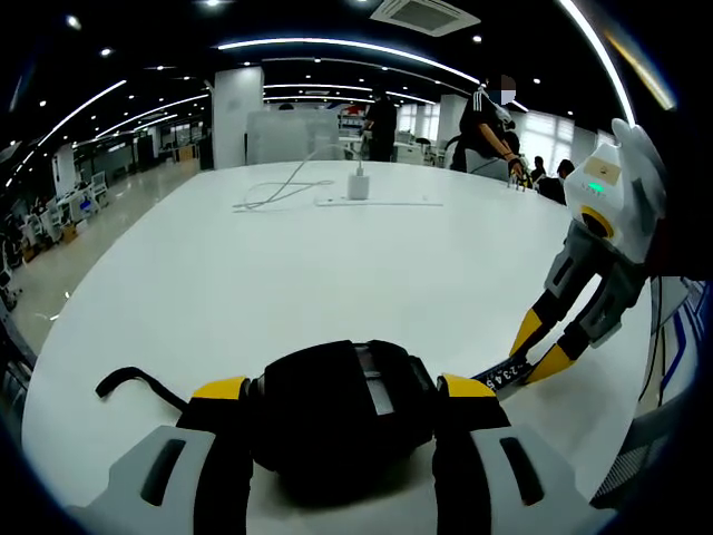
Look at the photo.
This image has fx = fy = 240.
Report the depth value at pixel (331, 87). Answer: ~465.1 centimetres
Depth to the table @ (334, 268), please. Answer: ~27.8 centimetres
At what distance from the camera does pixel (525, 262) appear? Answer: ~32.9 centimetres
